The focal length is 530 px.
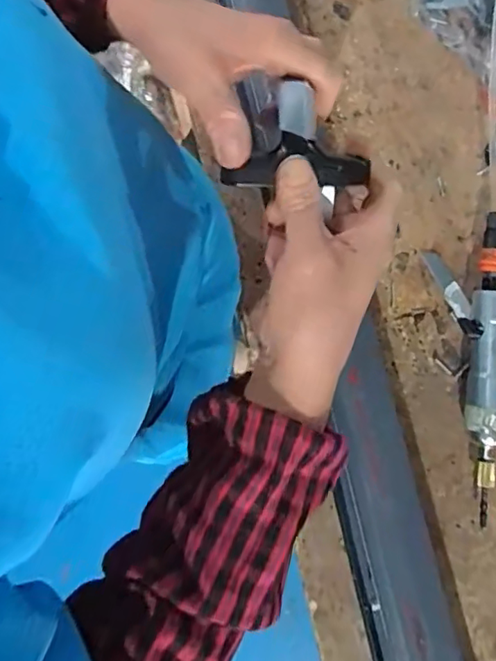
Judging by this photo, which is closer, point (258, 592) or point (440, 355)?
point (258, 592)

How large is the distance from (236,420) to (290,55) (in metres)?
0.210

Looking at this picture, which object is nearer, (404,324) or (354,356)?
(354,356)

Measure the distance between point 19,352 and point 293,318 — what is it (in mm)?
125

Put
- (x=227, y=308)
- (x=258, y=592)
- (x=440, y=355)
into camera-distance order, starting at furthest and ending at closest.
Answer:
1. (x=440, y=355)
2. (x=227, y=308)
3. (x=258, y=592)

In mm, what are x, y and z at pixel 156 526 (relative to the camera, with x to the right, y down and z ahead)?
(-44, 97, 318)

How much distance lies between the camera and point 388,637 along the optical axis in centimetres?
51.2

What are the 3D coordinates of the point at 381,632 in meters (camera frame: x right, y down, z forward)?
(0.122, 0.255, 0.519)

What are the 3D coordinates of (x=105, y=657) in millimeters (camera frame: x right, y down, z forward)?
(-63, 148, 304)

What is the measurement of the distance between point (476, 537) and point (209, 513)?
355mm

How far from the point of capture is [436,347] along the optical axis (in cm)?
54.1

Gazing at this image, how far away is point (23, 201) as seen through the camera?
0.231 metres

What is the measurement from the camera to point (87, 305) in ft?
0.803

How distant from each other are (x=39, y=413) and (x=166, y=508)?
4.96 inches

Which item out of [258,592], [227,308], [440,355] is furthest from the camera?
[440,355]

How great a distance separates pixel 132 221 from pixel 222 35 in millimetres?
119

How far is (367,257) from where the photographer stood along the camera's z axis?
281mm

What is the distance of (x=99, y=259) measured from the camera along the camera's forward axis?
261 mm

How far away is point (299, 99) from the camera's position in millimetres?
291

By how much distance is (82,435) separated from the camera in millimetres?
229

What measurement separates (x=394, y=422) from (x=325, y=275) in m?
0.249

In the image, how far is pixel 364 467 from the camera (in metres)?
0.486

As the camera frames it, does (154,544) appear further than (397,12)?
No
